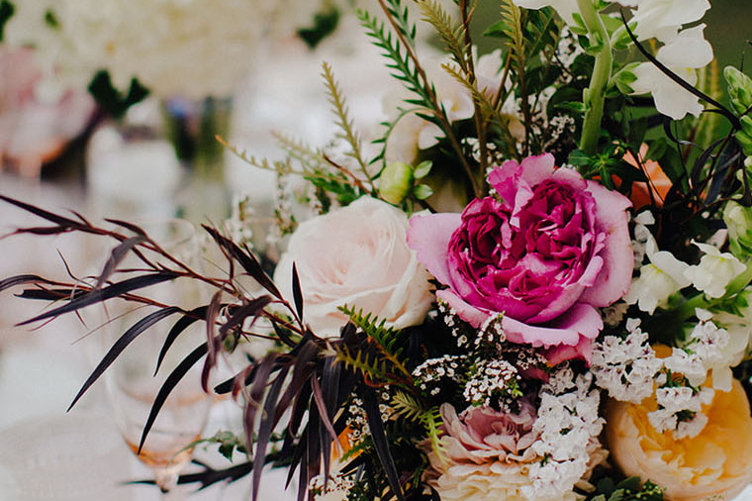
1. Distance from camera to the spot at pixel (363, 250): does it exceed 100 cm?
No
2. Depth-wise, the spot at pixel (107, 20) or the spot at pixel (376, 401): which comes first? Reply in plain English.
Looks like the spot at pixel (376, 401).
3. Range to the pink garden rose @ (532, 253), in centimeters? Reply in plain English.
The camera is 77.0 cm from the pink garden rose @ (532, 253).
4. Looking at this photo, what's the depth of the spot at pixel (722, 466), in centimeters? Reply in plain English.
79.0 cm, roughly.
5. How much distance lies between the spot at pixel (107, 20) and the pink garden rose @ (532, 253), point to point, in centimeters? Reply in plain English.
Just about 42.8 cm.
